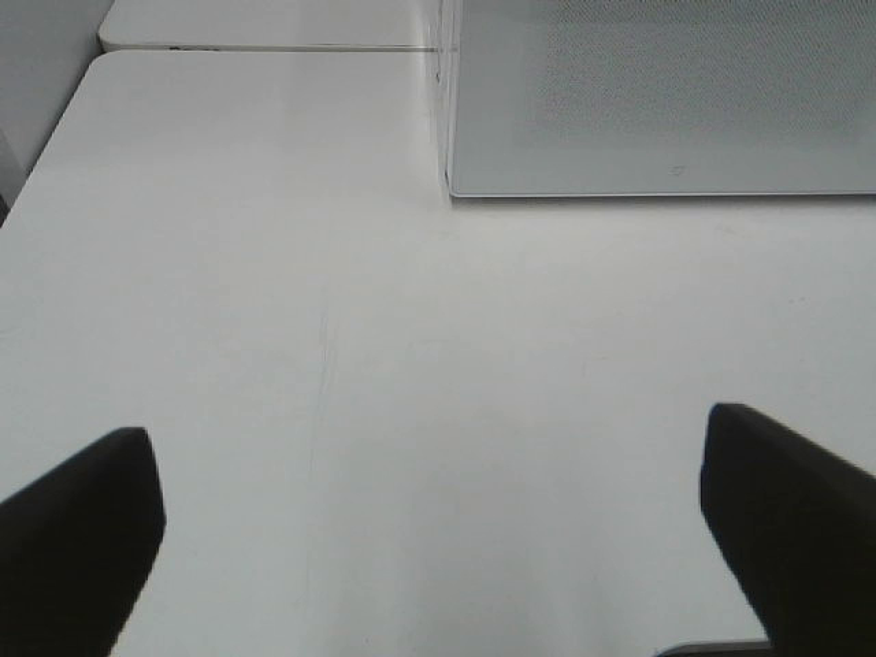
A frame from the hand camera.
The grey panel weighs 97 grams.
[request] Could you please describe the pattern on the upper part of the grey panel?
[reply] It has a fine, mesh-like pattern of tiny dots.
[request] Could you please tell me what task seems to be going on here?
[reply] No clear task can be made out, as the gripper isn't holding anything visible over the white surface.
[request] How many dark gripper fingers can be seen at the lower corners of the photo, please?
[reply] Two fingers
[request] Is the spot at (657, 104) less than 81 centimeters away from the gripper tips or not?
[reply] Yep
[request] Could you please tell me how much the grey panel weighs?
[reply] 97 grams
